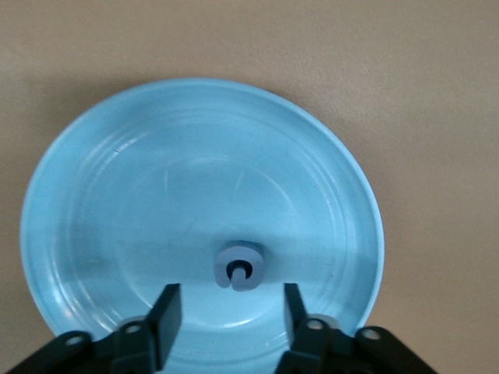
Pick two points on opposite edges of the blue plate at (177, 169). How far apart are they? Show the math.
Actual span: about 19.2 cm
Opposite edges: (22, 226), (381, 226)
Apparent span = 381 - 22 = 359 px
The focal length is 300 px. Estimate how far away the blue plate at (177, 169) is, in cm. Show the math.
Depth = focal length * actual span / apparent span = 300 * 19.2 / 359 = 16.0 cm
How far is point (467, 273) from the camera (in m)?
0.190
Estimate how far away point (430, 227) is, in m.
0.183
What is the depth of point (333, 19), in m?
0.155
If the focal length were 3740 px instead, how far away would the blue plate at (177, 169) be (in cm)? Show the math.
Depth = focal length * actual span / apparent span = 3740 * 19.2 / 359 = 200.0 cm
